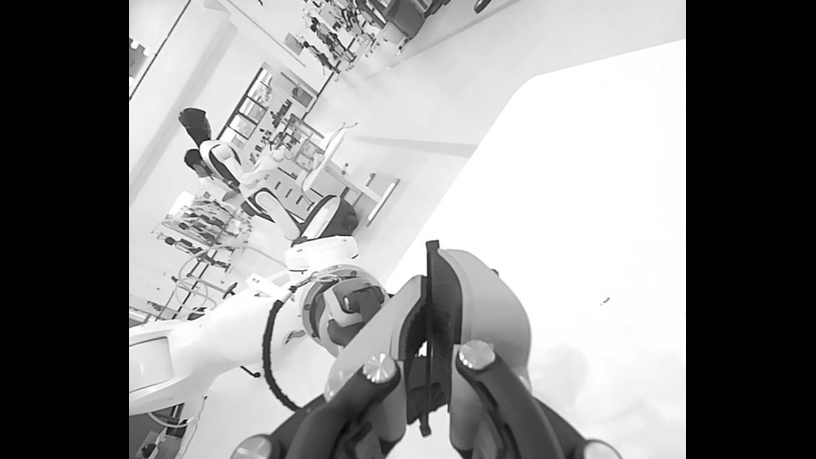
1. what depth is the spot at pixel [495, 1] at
about 354 cm
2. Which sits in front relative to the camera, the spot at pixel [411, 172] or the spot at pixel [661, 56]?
the spot at pixel [661, 56]
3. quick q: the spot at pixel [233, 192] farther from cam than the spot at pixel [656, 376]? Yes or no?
yes
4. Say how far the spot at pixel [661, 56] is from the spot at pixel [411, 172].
about 248 cm
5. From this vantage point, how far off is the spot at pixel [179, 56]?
about 596 cm
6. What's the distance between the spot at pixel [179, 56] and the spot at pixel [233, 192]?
about 410 cm
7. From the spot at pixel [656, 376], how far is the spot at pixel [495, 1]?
about 400 cm
